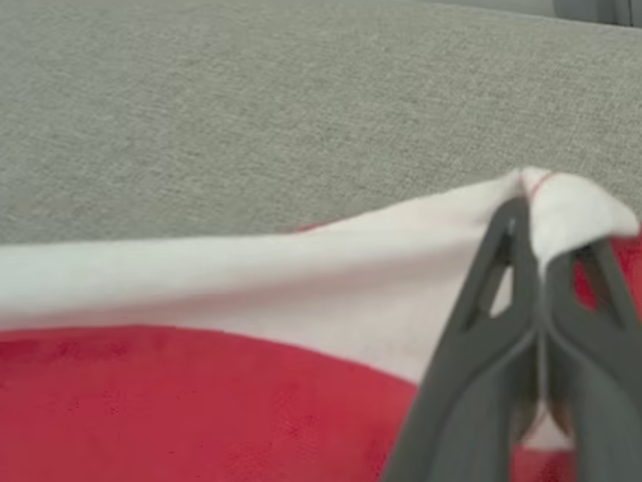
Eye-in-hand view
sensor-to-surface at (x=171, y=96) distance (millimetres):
297
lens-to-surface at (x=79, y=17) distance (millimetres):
363
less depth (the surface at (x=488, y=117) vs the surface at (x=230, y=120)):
surface at (x=488, y=117)
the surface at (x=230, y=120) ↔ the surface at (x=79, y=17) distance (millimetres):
130
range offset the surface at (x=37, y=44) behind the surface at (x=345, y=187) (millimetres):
122
